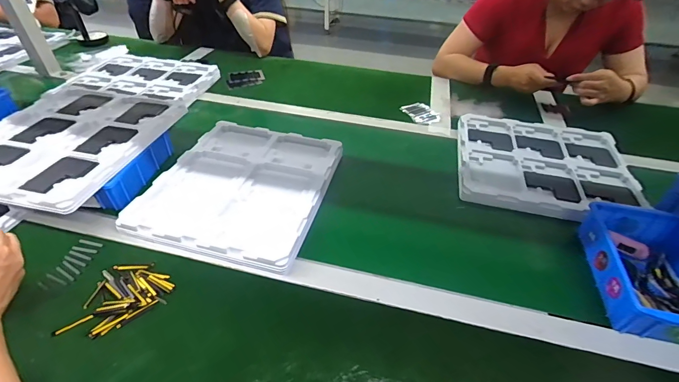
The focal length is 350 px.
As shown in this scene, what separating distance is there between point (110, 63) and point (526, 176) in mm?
1102

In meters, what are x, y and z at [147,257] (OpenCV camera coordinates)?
(-0.280, 0.097, 0.508)

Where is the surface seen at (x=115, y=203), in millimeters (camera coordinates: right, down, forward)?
(-368, 20, 572)

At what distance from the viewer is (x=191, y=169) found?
0.638 m

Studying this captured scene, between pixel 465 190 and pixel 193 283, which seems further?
pixel 465 190

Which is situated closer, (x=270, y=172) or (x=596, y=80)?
(x=270, y=172)

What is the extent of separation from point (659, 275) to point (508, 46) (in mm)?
799

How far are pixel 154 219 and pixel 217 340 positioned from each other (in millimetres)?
224

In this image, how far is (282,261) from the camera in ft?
1.619

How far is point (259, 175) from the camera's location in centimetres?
63.8

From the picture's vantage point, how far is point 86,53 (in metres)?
1.129

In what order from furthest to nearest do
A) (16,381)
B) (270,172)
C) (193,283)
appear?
(270,172), (193,283), (16,381)

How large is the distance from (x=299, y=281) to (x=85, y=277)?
296 mm

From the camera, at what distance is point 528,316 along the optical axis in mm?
479

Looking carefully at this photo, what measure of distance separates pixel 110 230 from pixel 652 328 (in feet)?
2.582

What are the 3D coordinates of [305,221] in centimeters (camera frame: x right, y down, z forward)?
(-5.4, 4.8, 55.3)

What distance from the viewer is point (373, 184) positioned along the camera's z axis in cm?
68.6

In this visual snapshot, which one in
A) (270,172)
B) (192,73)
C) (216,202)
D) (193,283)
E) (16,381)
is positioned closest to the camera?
(16,381)

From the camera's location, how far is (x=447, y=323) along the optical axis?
46.2 centimetres

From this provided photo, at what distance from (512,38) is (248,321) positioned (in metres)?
1.075

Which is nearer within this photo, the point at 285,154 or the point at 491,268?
the point at 285,154

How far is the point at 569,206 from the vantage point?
65.9 centimetres

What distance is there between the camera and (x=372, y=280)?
0.501 m
